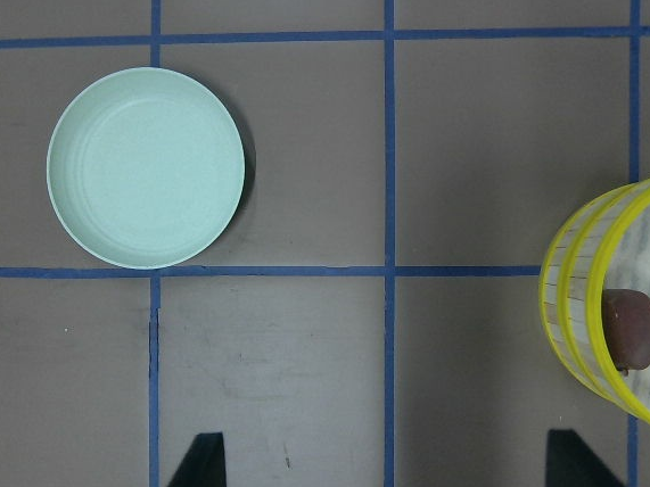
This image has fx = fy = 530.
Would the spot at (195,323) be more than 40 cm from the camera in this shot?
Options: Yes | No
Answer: Yes
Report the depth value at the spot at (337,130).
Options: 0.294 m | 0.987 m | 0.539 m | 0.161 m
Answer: 0.539 m
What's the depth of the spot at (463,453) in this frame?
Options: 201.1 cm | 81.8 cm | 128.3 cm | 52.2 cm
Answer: 52.2 cm
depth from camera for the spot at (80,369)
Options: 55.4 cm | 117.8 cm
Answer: 55.4 cm
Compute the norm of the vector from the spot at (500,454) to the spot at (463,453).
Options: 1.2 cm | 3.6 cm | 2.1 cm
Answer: 3.6 cm
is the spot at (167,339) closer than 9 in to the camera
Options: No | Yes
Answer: No
